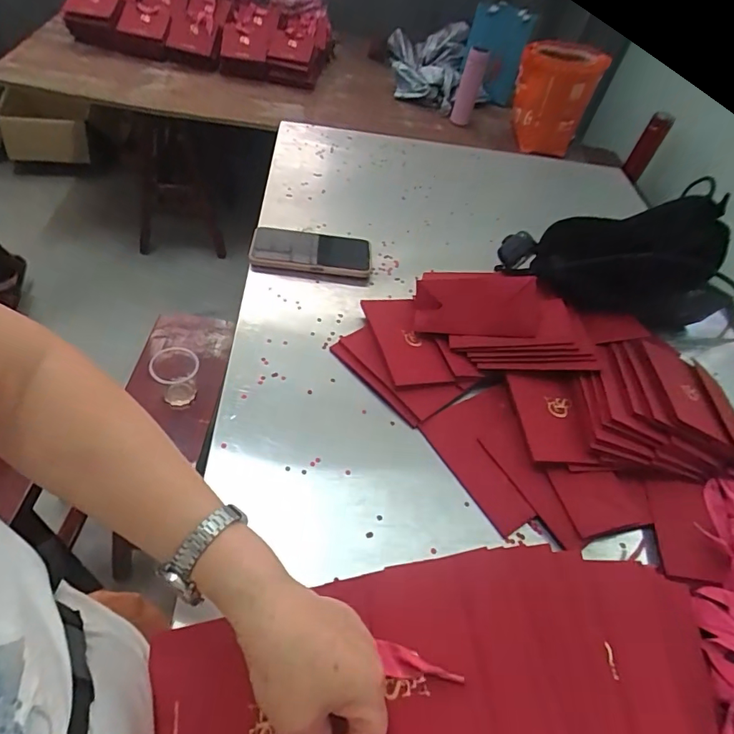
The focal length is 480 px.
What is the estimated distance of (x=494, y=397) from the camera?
21.55 inches

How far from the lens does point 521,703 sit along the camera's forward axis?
0.326m

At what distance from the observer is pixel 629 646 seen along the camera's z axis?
14.02 inches

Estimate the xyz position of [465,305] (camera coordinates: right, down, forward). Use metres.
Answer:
(0.122, -0.076, 0.591)

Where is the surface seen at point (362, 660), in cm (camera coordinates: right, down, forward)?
(-0.3, 16.9, 27.5)

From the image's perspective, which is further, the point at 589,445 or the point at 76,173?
the point at 76,173

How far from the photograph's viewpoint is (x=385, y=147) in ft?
2.999

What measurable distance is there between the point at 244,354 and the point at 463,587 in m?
0.325

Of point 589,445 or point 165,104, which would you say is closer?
point 589,445

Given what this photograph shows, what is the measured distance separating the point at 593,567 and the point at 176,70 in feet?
5.600

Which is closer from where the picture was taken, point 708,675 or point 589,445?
point 708,675

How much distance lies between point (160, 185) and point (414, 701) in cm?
193.6

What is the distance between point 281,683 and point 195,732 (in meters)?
0.125

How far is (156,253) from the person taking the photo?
6.771ft

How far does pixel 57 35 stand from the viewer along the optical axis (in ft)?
4.882

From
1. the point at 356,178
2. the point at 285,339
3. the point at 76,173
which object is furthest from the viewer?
the point at 76,173

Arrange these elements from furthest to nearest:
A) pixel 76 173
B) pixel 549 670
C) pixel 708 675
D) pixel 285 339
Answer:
pixel 76 173 → pixel 285 339 → pixel 708 675 → pixel 549 670

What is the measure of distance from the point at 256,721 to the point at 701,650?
1.176 ft

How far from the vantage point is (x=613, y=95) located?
86.25 inches

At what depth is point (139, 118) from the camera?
1780 millimetres

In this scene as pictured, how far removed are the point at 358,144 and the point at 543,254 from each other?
0.452m

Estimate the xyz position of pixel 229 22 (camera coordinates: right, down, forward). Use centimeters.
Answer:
(-44.9, -112.6, 155.9)

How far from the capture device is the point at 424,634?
13.73 inches
